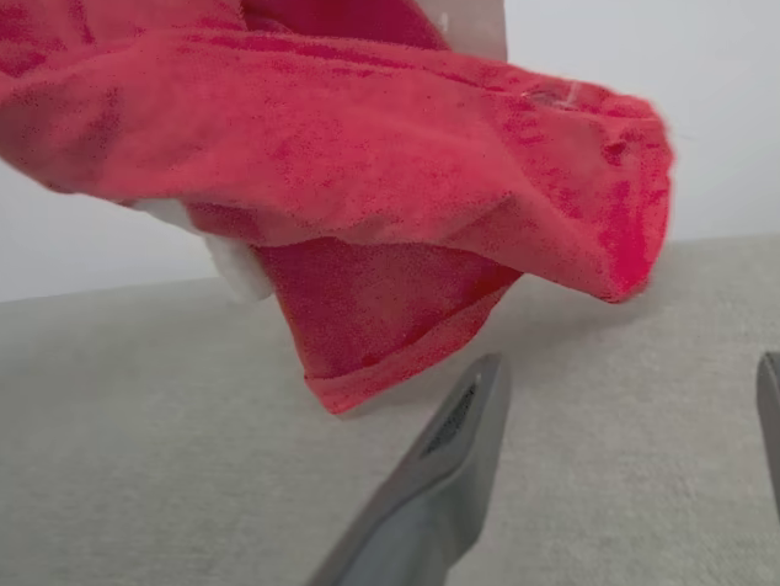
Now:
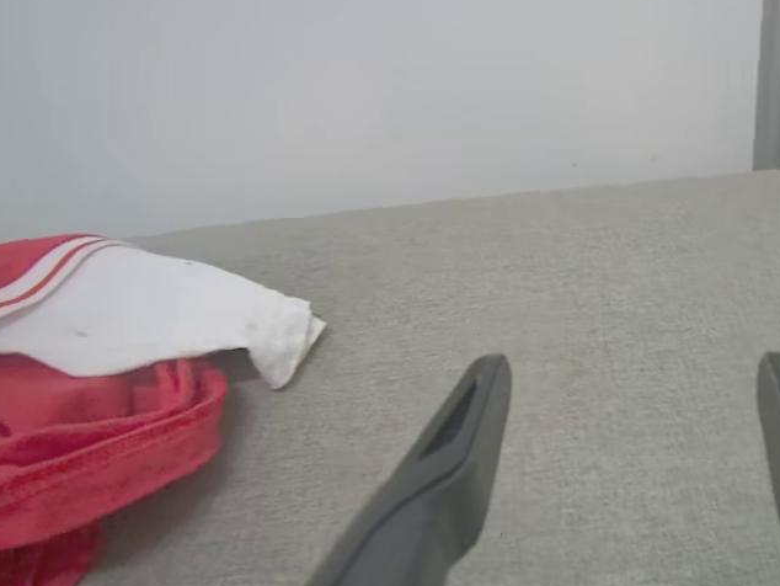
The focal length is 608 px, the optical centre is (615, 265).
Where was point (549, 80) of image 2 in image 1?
[752, 112]
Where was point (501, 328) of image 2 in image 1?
[753, 419]
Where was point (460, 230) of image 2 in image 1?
[678, 285]
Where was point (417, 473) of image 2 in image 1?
on the gripper
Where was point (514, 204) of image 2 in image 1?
[733, 256]
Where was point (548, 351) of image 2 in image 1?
out of view
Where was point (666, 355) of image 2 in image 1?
out of view
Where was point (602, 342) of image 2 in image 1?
out of view
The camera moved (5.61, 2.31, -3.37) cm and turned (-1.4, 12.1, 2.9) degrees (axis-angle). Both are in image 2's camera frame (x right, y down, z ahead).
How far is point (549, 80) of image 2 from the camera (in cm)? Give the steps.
Match in image 1: (752, 112)
Lens distortion: small
With the camera's turn undone = (752, 112) rotated by (1.4, -12.1, -2.9) degrees = (614, 96)
Shift in x = 614 - 549 = 65 px
Pixels from centre = 614 - 615 = -1 px
Depth = (focal length * move right - pixels from centre * move ahead) / shift = (608 * 5.61 - (-1) * (-3.37)) / 65 = (3410.88 - 3.37) / 65 = 3407.51 / 65 = 52.4 cm
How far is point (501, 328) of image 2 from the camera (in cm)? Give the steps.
Match in image 1: (753, 419)
Lens distortion: small
With the camera's turn undone = (753, 419) rotated by (1.4, -12.1, -2.9) degrees = (629, 396)
Shift in x = 629 - 501 = 128 px
Pixels from centre = 629 - 615 = 14 px
Depth = (focal length * move right - pixels from centre * move ahead) / shift = (608 * 5.61 - 14 * (-3.37)) / 128 = (3410.88 - (-47.18)) / 128 = 3458.06 / 128 = 27.0 cm
